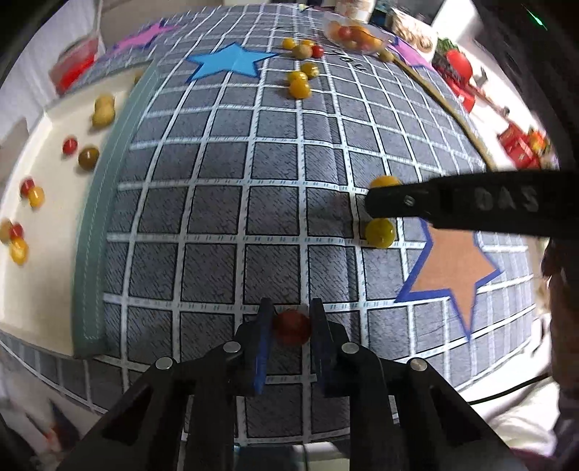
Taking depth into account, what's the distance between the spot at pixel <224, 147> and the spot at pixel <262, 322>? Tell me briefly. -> ~13.5 centimeters
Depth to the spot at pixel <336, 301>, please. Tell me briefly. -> 13.6 centimeters from the camera.
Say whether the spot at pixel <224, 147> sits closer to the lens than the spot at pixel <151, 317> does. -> No.
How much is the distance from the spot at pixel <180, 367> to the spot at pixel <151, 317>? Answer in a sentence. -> It's about 7.1 centimeters.
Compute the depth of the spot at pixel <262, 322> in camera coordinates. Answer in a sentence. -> It's 9.3 centimeters away.
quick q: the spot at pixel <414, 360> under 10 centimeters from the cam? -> Yes.
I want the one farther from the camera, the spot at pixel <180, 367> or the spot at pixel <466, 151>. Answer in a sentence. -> That would be the spot at pixel <466, 151>.
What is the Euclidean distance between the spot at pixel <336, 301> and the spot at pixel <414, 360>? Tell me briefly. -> Approximately 7.6 centimeters.
